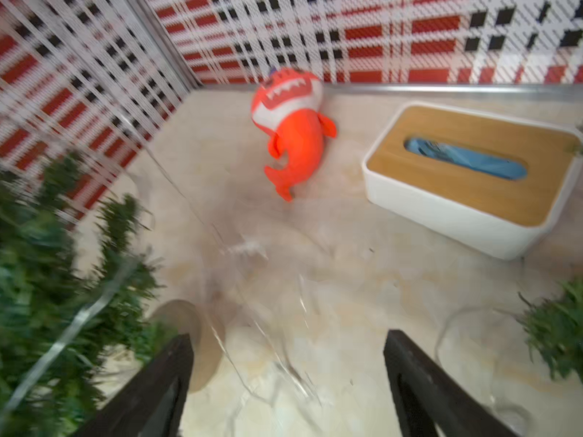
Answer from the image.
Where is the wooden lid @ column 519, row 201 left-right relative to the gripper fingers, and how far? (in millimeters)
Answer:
215 to the right
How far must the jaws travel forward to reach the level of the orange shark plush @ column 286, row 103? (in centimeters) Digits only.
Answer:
35.0
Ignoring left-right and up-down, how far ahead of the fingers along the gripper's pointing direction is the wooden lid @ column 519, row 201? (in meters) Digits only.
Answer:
0.146
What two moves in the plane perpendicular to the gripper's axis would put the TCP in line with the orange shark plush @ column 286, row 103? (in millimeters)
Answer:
1 to the left / 62 up
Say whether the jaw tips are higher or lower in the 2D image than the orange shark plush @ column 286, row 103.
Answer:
lower
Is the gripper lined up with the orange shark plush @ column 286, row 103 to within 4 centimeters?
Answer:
no
